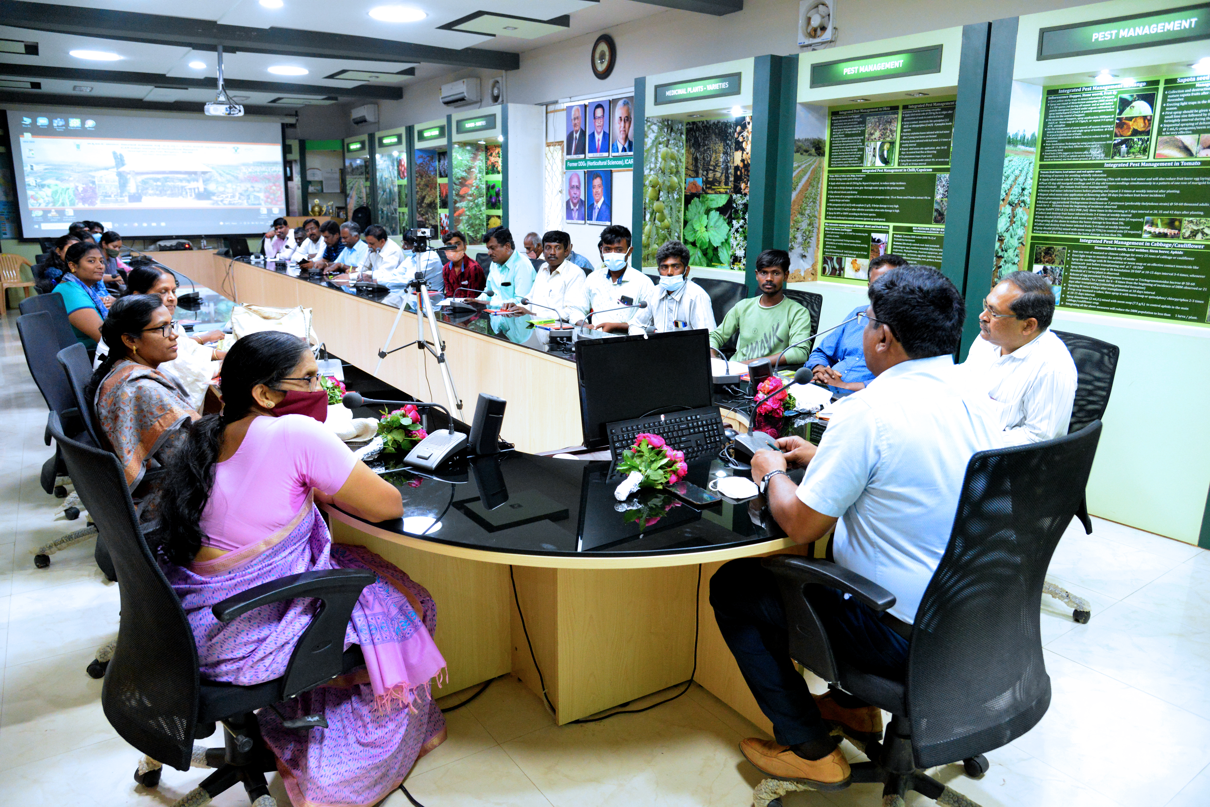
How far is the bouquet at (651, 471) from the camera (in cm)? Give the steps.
Edge pixels: (615, 467), (687, 467)
Real span ≈ 20.2 cm
Span in the image = 687 − 615 = 72 px
Focal length ≈ 810 px
Distance from the camera = focal length × real span / span in the image = 810 × 20.2 / 72 = 227.2 cm
